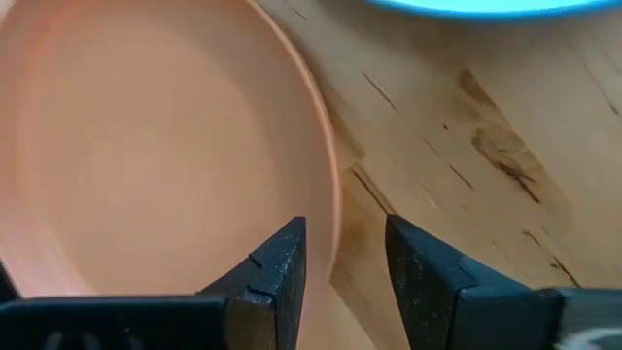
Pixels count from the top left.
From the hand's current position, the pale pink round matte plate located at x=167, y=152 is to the left.
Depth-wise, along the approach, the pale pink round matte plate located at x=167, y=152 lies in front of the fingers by 4.7 centimetres.
